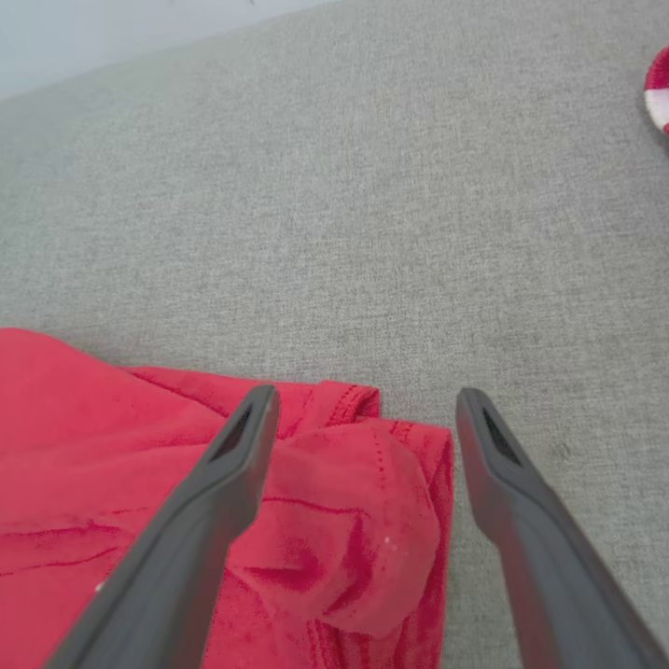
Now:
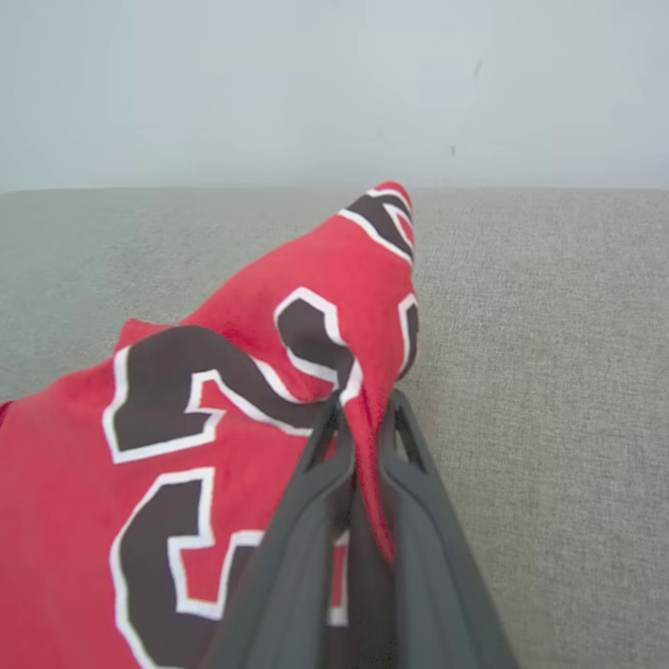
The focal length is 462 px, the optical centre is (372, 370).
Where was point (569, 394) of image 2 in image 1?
[247, 194]
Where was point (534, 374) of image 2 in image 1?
[223, 186]
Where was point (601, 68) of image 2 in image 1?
out of view
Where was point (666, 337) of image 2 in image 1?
[329, 126]
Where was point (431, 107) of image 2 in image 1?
out of view
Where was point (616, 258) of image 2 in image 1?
[306, 68]
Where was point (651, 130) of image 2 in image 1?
out of view
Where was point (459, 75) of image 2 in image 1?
out of view
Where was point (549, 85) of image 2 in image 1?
out of view
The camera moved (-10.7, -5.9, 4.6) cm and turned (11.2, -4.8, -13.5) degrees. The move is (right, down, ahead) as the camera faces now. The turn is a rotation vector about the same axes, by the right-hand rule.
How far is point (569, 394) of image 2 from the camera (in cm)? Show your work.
In image 1: (247, 194)
Lens distortion: small
Without the rotation = (247, 194) rotated by (-11.2, 4.8, 13.5) degrees = (324, 275)
Disparity in x = 324 − 569 = -245 px
Pixels from centre = 324 − 372 = -48 px
Depth = (focal length × move right − pixels from centre × move ahead) / disparity = (462 × (-10.7) − (-48) × 4.6) / (-245) = (-4943.4 − (-220.8)) / (-245) = -4722.6 / (-245) = 19.3 cm
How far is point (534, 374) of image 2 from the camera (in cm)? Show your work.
In image 1: (223, 186)
Lens distortion: small
Without the rotation = (223, 186) rotated by (-11.2, 4.8, 13.5) degrees = (305, 264)
Disparity in x = 305 − 534 = -229 px
Pixels from centre = 305 − 372 = -67 px
Depth = (focal length × move right − pixels from centre × move ahead) / disparity = (462 × (-10.7) − (-67) × 4.6) / (-229) = (-4943.4 − (-308.2)) / (-229) = -4635.2 / (-229) = 20.2 cm
